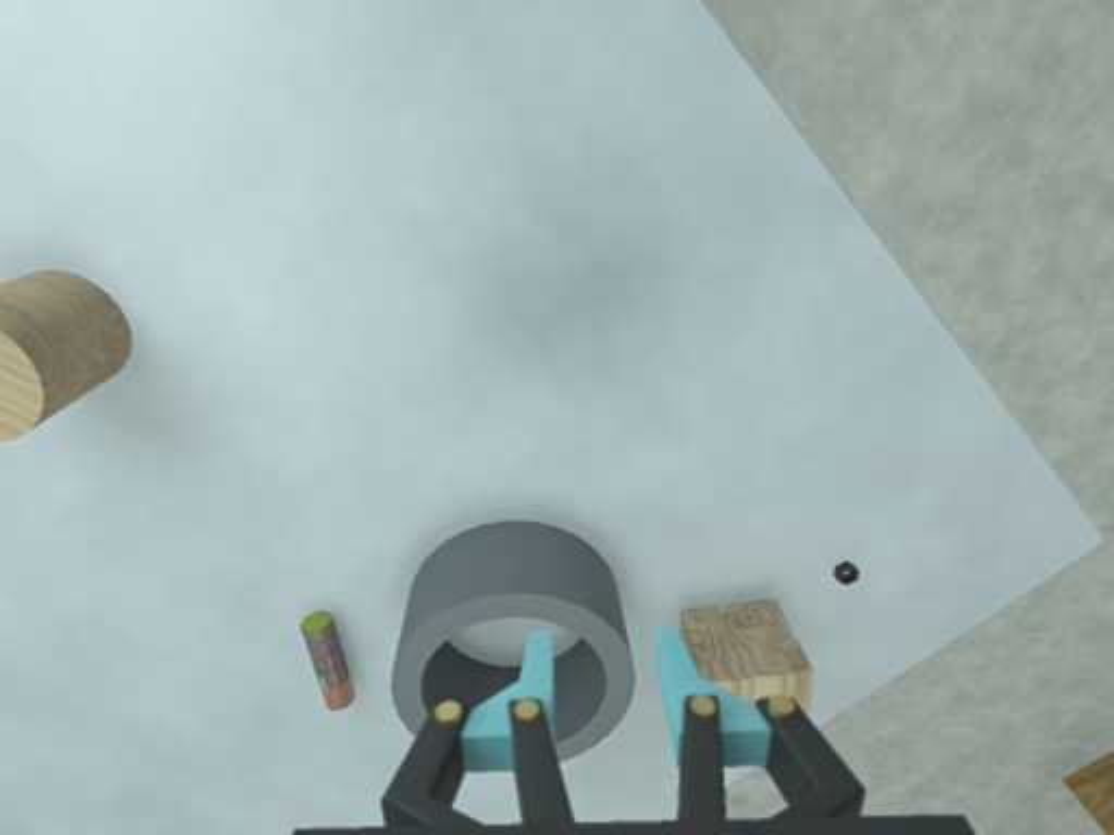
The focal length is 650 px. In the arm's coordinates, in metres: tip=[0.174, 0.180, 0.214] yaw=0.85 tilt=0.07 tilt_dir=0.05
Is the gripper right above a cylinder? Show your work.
Cylinder: pixel (55, 346)
Spot straight below the gripper: (566, 413)
Error right in the picture ≈ -0.163 m
Error up in the picture ≈ 0.047 m
Picture right, in the arm's axes = (cos(yaw), sin(yaw)) = (cos(0.85), sin(0.85)) = (0.660, 0.751)
Picture up, in the arm's axes = (-sin(yaw), cos(yaw)) = (-0.751, 0.660)
Move = error right × picture right + error up × picture up = -0.163 × (0.660, 0.751) + 0.047 × (-0.751, 0.660) = (-0.143, -0.091) m
Goal = tip + move = (0.174, 0.180) + (-0.143, -0.091) = (0.031, 0.089) m
Length of the move = √((-0.143)² + (-0.091)²) = 0.169 m
Lined up (within 0.02 m)? 0.169 ≥ 0.02, so no
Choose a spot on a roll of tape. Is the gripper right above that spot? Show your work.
Roll of tape: pixel (516, 586)
Spot straight below the gripper: (566, 413)
Error right in the picture ≈ -0.022 m
Error up in the picture ≈ -0.052 m
Picture right, in the arm's axes = (cos(yaw), sin(yaw)) = (cos(0.85), sin(0.85)) = (0.660, 0.751)
Picture up, in the arm's axes = (-sin(yaw), cos(yaw)) = (-0.751, 0.660)
Move = error right × picture right + error up × picture up = -0.022 × (0.660, 0.751) + (-0.052) × (-0.751, 0.660) = (0.025, -0.051) m
Goal = tip + move = (0.174, 0.180) + (0.025, -0.051) = (0.199, 0.129) m
Length of the move = √(0.025² + (-0.051)²) = 0.057 m
Lined up (within 0.02 m)? 0.057 ≥ 0.02, so no
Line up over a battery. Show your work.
Battery: pixel (327, 659)
Spot straight below the gripper: (566, 413)
Error right in the picture ≈ -0.112 m
Error up in the picture ≈ -0.114 m
Picture right, in the arm's axes = (cos(yaw), sin(yaw)) = (cos(0.85), sin(0.85)) = (0.660, 0.751)
Picture up, in the arm's axes = (-sin(yaw), cos(yaw)) = (-0.751, 0.660)
Move = error right × picture right + error up × picture up = -0.112 × (0.660, 0.751) + (-0.114) × (-0.751, 0.660) = (0.012, -0.159) m
Goal = tip + move = (0.174, 0.180) + (0.012, -0.159) = (0.186, 0.021) m
Length of the move = √(0.012² + (-0.159)²) = 0.159 m
Lined up already (within 0.02 m)? 0.159 ≥ 0.02, so no
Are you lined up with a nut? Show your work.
Nut: pixel (847, 577)
Spot straight below the gripper: (566, 413)
Error right in the picture ≈ 0.134 m
Error up in the picture ≈ -0.091 m
Picture right, in the arm's axes = (cos(yaw), sin(yaw)) = (cos(0.85), sin(0.85)) = (0.660, 0.751)
Picture up, in the arm's axes = (-sin(yaw), cos(yaw)) = (-0.751, 0.660)
Move = error right × picture right + error up × picture up = 0.134 × (0.660, 0.751) + (-0.091) × (-0.751, 0.660) = (0.157, 0.041) m
Goal = tip + move = (0.174, 0.180) + (0.157, 0.041) = (0.331, 0.221) m
Length of the move = √(0.157² + 0.041²) = 0.162 m
Lined up (within 0.02 m)? 0.162 ≥ 0.02, so no
